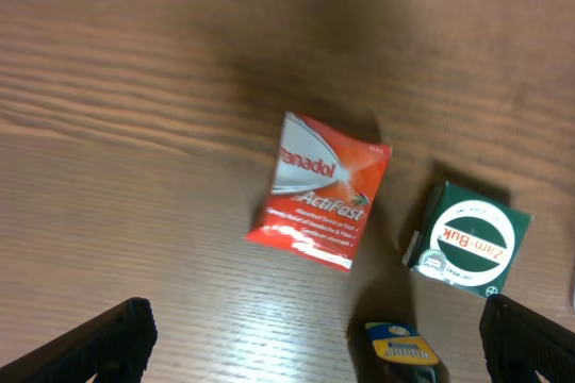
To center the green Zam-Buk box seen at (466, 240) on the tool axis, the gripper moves 10.4cm right and 5.6cm down.
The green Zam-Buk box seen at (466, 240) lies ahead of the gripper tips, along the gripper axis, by 11.8cm.
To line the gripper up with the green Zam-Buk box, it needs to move 10.4cm right.
